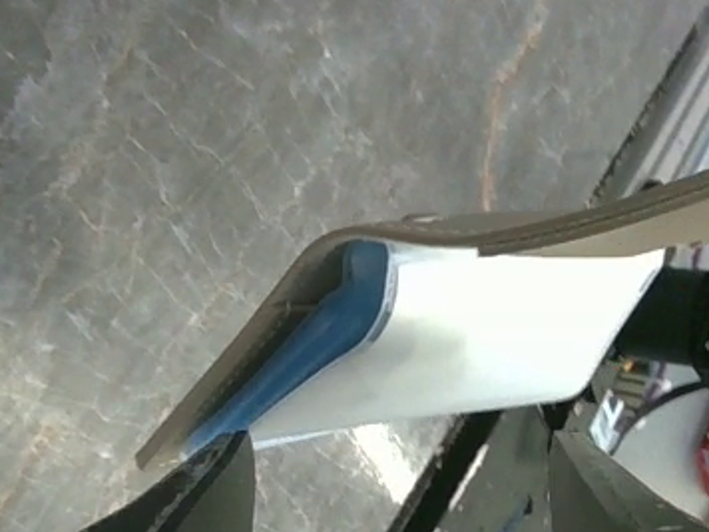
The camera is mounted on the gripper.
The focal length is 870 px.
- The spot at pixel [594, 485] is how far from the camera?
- Approximately 11.2 centimeters
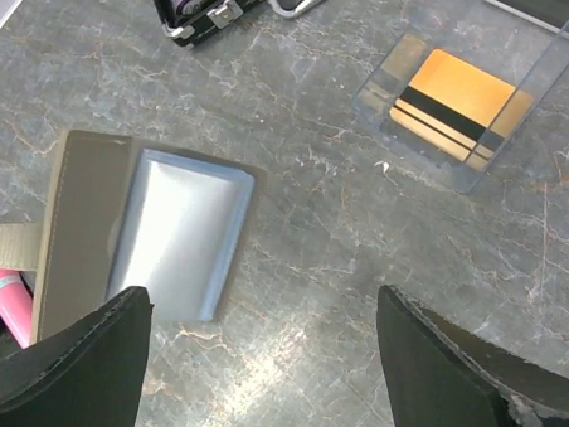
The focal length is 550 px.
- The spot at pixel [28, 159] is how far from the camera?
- Approximately 60.6 centimeters
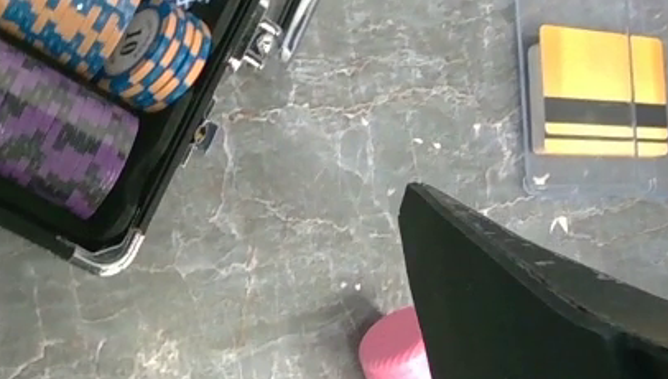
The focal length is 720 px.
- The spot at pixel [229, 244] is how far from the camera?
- Approximately 29.1 centimeters
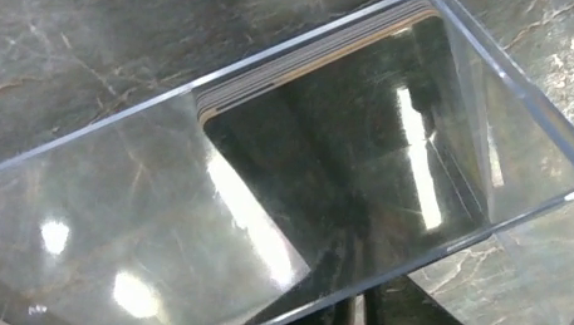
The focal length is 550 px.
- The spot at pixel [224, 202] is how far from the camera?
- Approximately 14.1 centimeters
